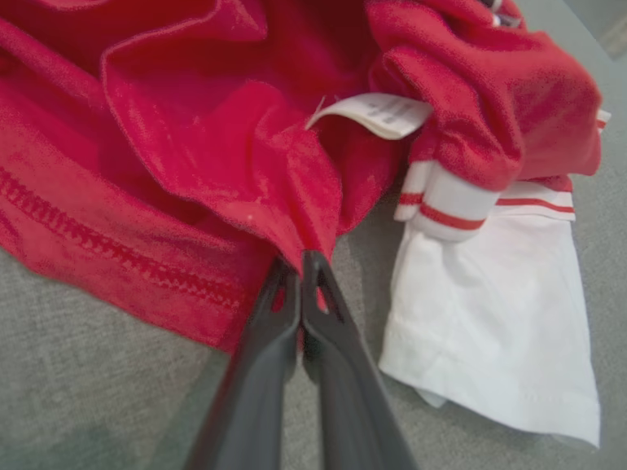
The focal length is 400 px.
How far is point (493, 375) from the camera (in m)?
0.128
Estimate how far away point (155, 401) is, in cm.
9.7
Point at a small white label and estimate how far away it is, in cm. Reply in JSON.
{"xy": [373, 113], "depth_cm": 10.7}
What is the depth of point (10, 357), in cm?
8.7
